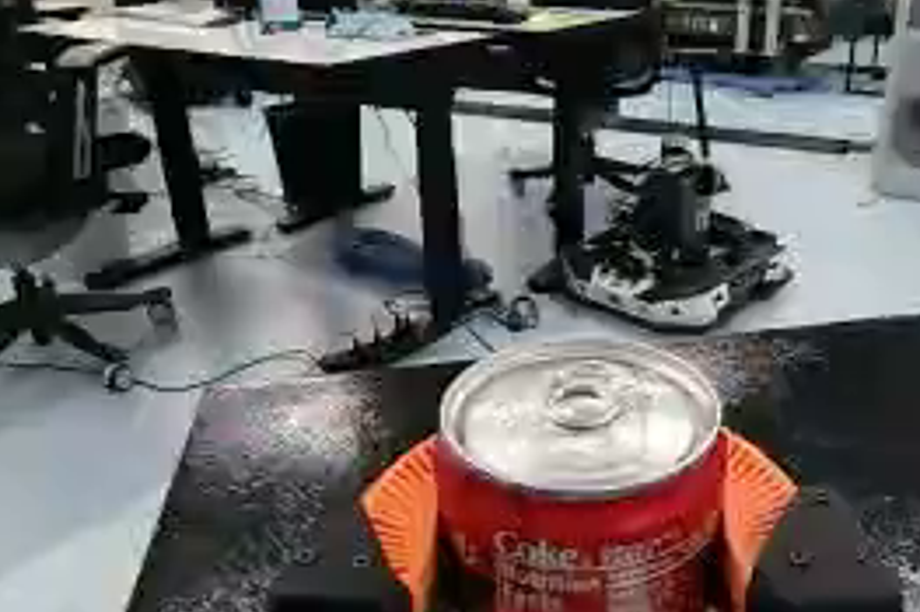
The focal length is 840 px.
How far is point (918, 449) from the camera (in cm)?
41.5
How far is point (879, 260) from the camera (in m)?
2.875
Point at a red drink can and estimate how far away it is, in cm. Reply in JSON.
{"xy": [575, 463], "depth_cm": 14.7}
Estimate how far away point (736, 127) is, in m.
4.569
